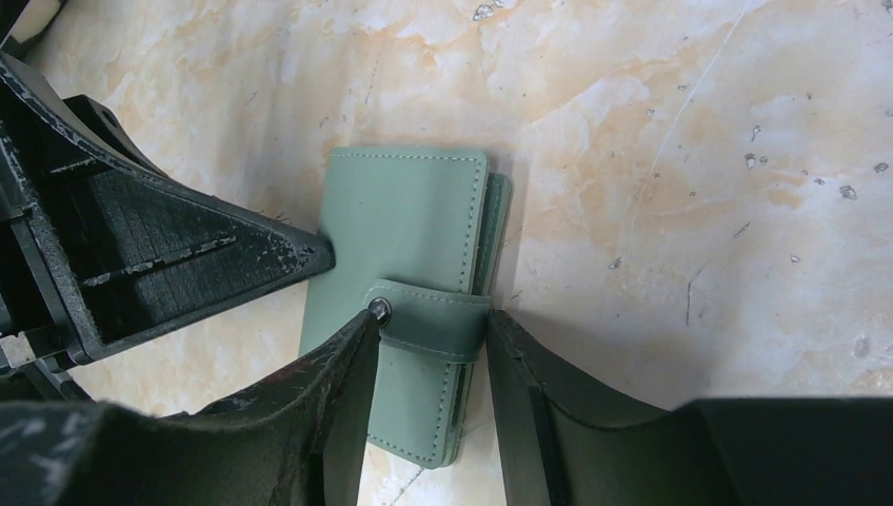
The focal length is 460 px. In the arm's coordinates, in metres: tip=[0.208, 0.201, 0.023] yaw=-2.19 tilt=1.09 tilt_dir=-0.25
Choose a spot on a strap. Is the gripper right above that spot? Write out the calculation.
Strap: pixel (435, 326)
Spot straight below the gripper: (434, 318)
Gap right in the picture ~ 0.002 m
Gap up in the picture ~ -0.002 m
Picture right, in the arm's axes = (cos(yaw), sin(yaw)) = (cos(-2.19), sin(-2.19)) = (-0.580, -0.814)
Picture up, in the arm's axes = (-sin(yaw), cos(yaw)) = (0.814, -0.580)
Move = gap right * picture right + gap up * picture up = 0.002 * (-0.580, -0.814) + (-0.002) * (0.814, -0.580) = (-0.003, 0.000) m
New position = tip + move = (0.208, 0.201) + (-0.003, 0.000) = (0.205, 0.201) m
Distance to move = sqrt((-0.003)**2 + 0.000**2) = 0.003 m
Lined up (within 0.02 m)? 0.003 < 0.02, so yes
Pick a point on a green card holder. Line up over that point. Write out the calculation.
Green card holder: pixel (414, 211)
Spot straight below the gripper: (434, 318)
Gap right in the picture ~ -0.008 m
Gap up in the picture ~ 0.036 m
Picture right, in the arm's axes = (cos(yaw), sin(yaw)) = (cos(-2.19), sin(-2.19)) = (-0.580, -0.814)
Picture up, in the arm's axes = (-sin(yaw), cos(yaw)) = (0.814, -0.580)
Move = gap right * picture right + gap up * picture up = -0.008 * (-0.580, -0.814) + 0.036 * (0.814, -0.580) = (0.034, -0.014) m
New position = tip + move = (0.208, 0.201) + (0.034, -0.014) = (0.242, 0.187) m
Distance to move = sqrt(0.034**2 + (-0.014)**2) = 0.037 m
Lined up before the move (within 0.02 m)? 0.037 >= 0.02, so no
